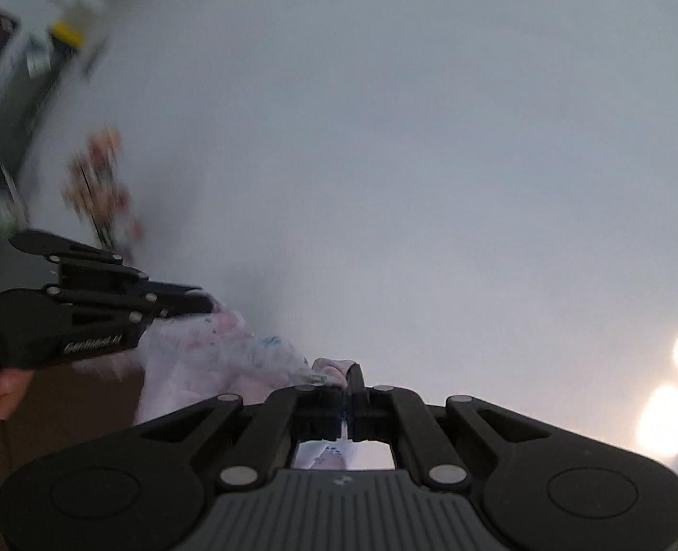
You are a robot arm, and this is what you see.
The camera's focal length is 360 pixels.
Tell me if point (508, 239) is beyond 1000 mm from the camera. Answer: No
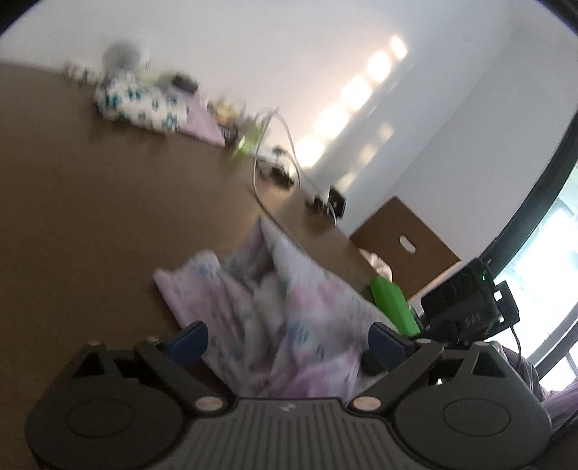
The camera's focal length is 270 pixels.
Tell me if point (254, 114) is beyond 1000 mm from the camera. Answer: No
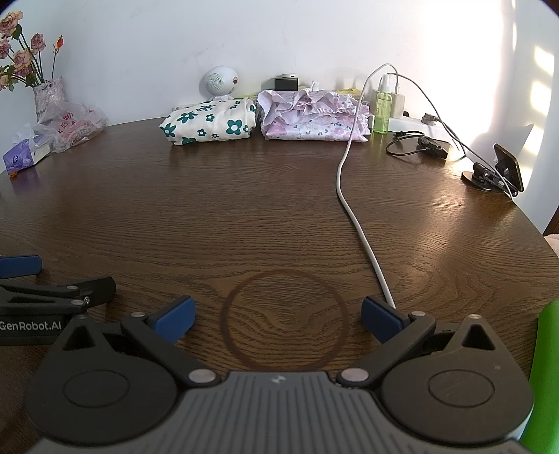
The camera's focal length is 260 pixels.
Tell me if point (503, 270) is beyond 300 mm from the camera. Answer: No
